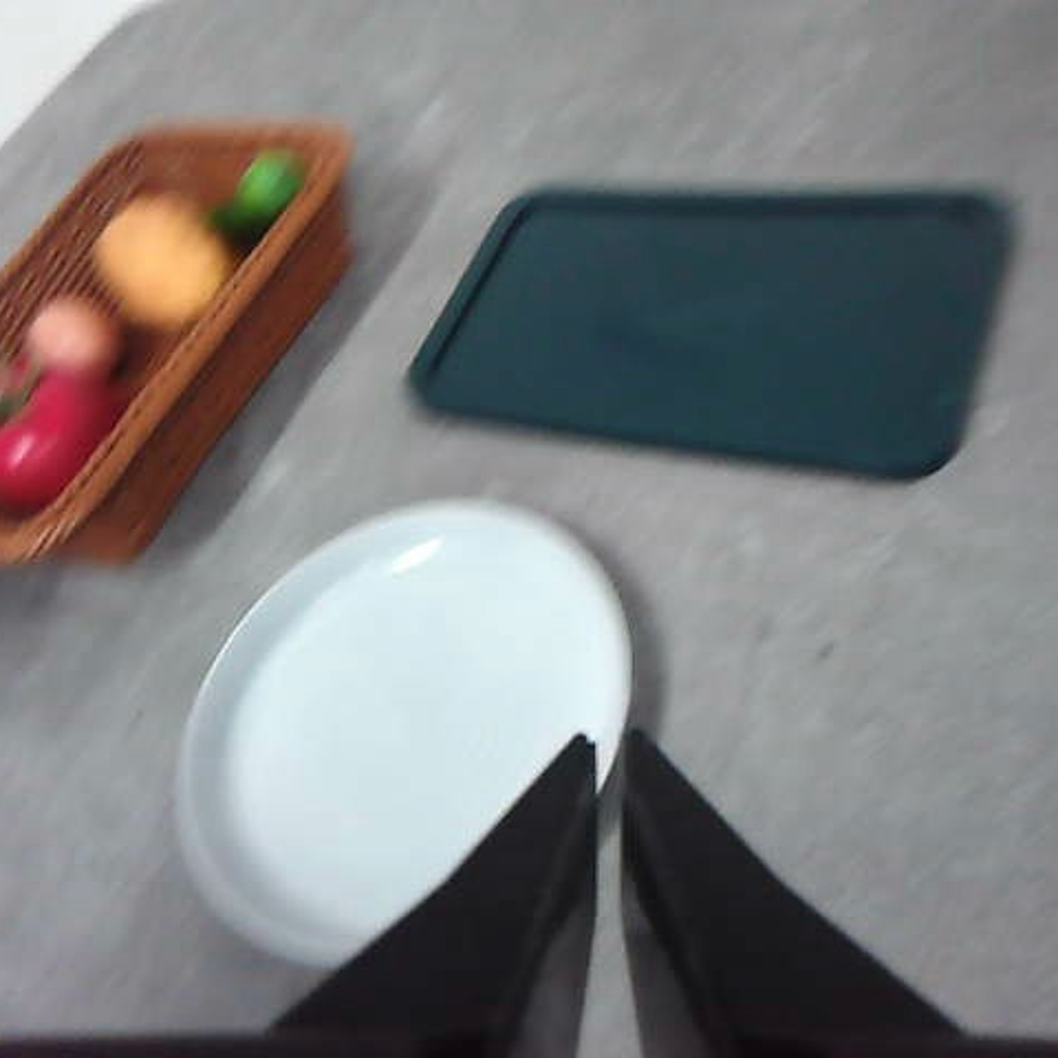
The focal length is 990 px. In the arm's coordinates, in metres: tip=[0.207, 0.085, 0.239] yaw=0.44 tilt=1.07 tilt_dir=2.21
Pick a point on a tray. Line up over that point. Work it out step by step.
Tray: pixel (192, 375)
Going straight down, the gripper lands: below the picture
Gap right in the picture ≈ -0.260 m
Gap up in the picture ≈ 0.298 m
Picture right, in the arm's axes = (cos(yaw), sin(yaw)) = (cos(0.44), sin(0.44)) = (0.905, 0.426)
Picture up, in the arm's axes = (-sin(yaw), cos(yaw)) = (-0.426, 0.905)
Move = gap right * picture right + gap up * picture up = -0.260 * (0.905, 0.426) + 0.298 * (-0.426, 0.905) = (-0.362, 0.159) m
Goal = tip + move = (0.207, 0.085) + (-0.362, 0.159) = (-0.155, 0.244) m
Distance to move = sqrt((-0.362)^2 + 0.159^2) = 0.395 m
Already lined up (within 0.02 m)? 0.395 >= 0.02, so no
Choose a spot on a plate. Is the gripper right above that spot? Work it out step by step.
Plate: pixel (413, 673)
Going straight down, the gripper lands: below the picture
Gap right in the picture ≈ -0.156 m
Gap up in the picture ≈ 0.151 m
Picture right, in the arm's axes = (cos(yaw), sin(yaw)) = (cos(0.44), sin(0.44)) = (0.905, 0.426)
Picture up, in the arm's axes = (-sin(yaw), cos(yaw)) = (-0.426, 0.905)
Move = gap right * picture right + gap up * picture up = -0.156 * (0.905, 0.426) + 0.151 * (-0.426, 0.905) = (-0.206, 0.070) m
Goal = tip + move = (0.207, 0.085) + (-0.206, 0.070) = (0.001, 0.155) m
Distance to move = sqrt((-0.206)^2 + 0.070^2) = 0.218 m
Lined up (within 0.02 m)? 0.218 >= 0.02, so no
